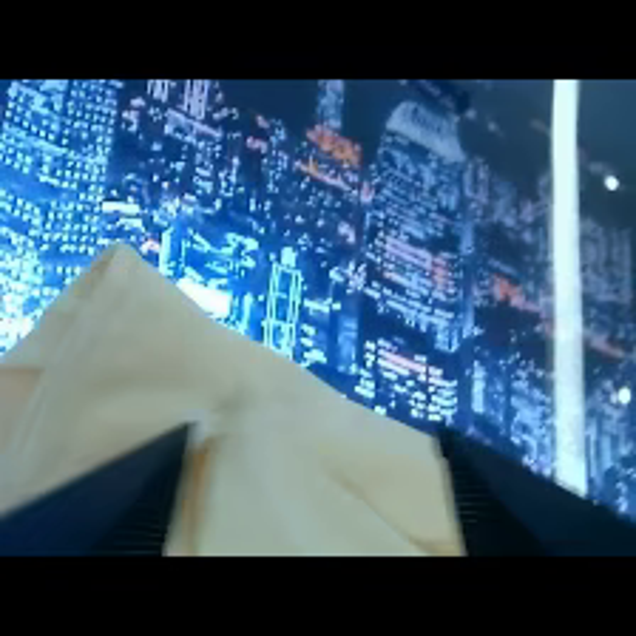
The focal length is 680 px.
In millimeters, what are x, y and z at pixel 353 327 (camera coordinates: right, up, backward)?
(26, 1, -318)

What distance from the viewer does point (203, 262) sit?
29.8 centimetres

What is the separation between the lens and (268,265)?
31.1cm

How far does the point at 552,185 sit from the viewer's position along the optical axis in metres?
0.412

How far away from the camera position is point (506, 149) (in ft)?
1.333

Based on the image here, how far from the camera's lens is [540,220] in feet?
1.304

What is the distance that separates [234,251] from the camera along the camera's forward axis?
0.306 meters

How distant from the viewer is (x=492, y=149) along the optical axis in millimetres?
401

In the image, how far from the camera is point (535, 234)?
39.1 centimetres

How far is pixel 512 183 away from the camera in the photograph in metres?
0.398
